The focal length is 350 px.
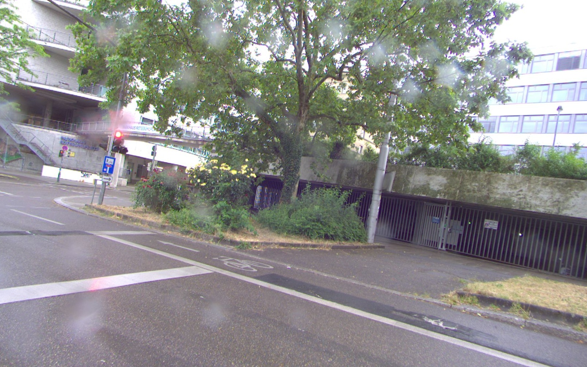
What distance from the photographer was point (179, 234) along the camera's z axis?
1049 centimetres

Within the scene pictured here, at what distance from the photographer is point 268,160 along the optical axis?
2107 cm

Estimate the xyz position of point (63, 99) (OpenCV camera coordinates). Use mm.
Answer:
(-25580, -8972, 39282)

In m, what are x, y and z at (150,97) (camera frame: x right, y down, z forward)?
(-7.58, -4.36, 18.76)

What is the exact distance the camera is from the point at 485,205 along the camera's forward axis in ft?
54.7

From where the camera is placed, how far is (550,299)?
7.25 m

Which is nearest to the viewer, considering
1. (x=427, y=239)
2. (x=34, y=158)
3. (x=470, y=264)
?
(x=470, y=264)

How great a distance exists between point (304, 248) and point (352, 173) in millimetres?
11010

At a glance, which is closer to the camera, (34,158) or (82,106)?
(34,158)

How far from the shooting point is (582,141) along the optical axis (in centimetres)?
4221

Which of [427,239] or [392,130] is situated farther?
[427,239]

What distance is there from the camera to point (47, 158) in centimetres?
3494

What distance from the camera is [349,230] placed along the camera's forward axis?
544 inches

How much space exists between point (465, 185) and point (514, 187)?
2.05 meters

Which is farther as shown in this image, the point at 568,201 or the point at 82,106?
the point at 82,106

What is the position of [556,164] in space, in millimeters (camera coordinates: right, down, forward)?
(11549, -812, 15678)

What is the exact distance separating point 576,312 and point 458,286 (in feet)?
8.49

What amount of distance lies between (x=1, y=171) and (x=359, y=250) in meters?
35.5

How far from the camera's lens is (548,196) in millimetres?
15325

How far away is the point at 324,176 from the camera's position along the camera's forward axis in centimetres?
1859

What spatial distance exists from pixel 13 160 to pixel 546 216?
46297 mm

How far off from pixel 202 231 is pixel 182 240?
1078 millimetres

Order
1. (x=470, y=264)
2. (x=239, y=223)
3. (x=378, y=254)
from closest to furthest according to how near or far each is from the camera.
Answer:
1. (x=239, y=223)
2. (x=378, y=254)
3. (x=470, y=264)
